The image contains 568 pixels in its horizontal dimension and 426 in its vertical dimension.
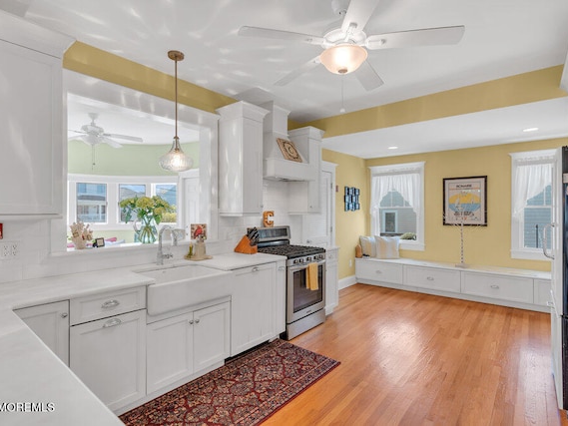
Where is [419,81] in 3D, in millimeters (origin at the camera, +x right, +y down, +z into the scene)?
(1369, -1331, 3300)

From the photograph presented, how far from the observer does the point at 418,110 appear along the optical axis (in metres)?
3.69

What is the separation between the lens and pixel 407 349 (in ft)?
10.7

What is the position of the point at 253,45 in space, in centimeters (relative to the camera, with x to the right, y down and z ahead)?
(-25, -136, 261)

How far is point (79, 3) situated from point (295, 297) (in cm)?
310

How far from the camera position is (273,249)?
385 cm

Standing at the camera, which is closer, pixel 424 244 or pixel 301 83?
pixel 301 83

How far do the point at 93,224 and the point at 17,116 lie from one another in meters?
4.88

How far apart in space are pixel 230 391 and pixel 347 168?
14.5ft

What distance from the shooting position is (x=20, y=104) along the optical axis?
1893mm

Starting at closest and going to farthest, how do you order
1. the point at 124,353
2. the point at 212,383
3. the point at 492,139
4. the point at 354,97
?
the point at 124,353, the point at 212,383, the point at 354,97, the point at 492,139

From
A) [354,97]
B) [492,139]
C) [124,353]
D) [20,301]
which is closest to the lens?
[20,301]

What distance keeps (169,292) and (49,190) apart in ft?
3.36

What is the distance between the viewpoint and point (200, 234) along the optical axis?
3.23 m

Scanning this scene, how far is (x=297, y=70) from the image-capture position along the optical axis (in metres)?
2.33

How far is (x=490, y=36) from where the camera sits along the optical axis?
2.48m

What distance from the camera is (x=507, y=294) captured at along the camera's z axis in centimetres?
466

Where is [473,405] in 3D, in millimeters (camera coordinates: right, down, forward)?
(1362, 1386, 2360)

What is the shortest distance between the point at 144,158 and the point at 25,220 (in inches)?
180

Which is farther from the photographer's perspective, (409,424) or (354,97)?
(354,97)

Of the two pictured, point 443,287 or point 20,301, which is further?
point 443,287

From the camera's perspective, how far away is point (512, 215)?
507 centimetres

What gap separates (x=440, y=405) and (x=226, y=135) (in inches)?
122
